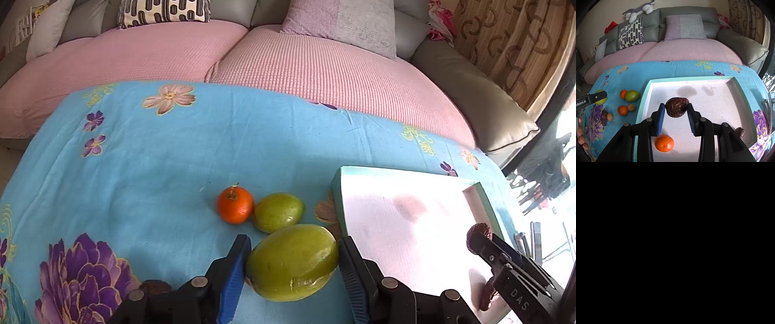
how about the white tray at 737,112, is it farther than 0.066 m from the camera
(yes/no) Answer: Yes.
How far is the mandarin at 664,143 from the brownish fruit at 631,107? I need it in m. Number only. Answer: 0.136
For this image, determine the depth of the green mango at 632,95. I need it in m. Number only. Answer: 0.204
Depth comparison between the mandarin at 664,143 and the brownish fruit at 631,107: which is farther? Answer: brownish fruit
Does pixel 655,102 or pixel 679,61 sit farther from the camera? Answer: pixel 679,61
